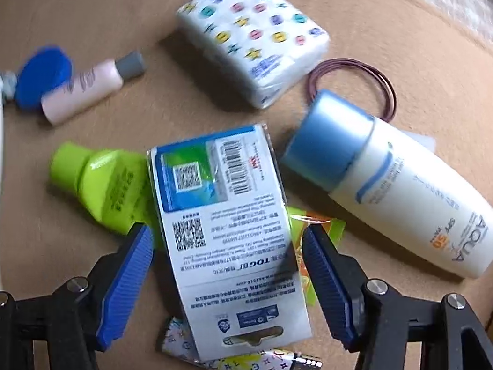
Question: A gripper sweeps horizontally across the image from the right edge to the left edge. Which does it pass first, the white sunscreen bottle seen at (403, 195) or the lime-green tube?
Answer: the white sunscreen bottle

Question: Counting items across the picture from one side, which side, right or left, should you count from for the lime-green tube to be counted after the printed card packet seen at (220, 218)?
Answer: right

Question: If the printed card packet seen at (220, 218) were pushed sideways until it fit snugly against the white sunscreen bottle seen at (403, 195), which way would it travel in the photo, right or left?
Answer: right

